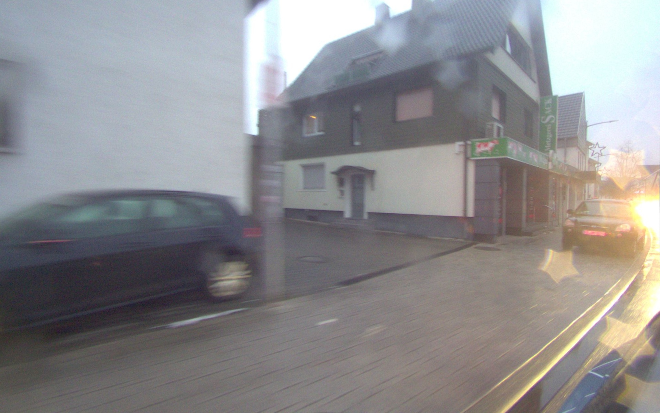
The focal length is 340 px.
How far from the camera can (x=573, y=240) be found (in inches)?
413

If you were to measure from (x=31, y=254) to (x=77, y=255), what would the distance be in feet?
1.07

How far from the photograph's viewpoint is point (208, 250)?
13.7 feet

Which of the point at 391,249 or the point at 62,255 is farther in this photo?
the point at 391,249

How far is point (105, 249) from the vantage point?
3.42 meters

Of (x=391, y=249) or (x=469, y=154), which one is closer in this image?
(x=391, y=249)

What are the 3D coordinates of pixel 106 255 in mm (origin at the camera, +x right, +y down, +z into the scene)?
(-2170, 505, 3383)

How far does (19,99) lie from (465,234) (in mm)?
12367

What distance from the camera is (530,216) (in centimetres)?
1754

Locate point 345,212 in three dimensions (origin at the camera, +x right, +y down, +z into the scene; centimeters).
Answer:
(94, 46, 1617)

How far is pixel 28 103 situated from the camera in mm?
5251

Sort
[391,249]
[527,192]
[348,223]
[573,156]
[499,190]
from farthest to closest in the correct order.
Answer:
[573,156] → [527,192] → [348,223] → [499,190] → [391,249]

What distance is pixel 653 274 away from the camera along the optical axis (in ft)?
24.4

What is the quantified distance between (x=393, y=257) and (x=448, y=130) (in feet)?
21.5

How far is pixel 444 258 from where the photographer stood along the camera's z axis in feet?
26.7

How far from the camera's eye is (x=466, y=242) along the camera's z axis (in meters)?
11.5

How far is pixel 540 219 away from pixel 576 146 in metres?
11.2

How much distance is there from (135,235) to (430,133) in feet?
37.9

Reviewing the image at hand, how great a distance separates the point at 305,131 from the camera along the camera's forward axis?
60.4 feet

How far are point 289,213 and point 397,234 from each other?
7.49 m

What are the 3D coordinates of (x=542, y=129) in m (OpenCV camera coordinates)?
(11.19, -3.61, 17.63)

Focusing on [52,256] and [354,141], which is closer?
[52,256]

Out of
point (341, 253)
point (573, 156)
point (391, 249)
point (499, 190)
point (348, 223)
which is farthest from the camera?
point (573, 156)
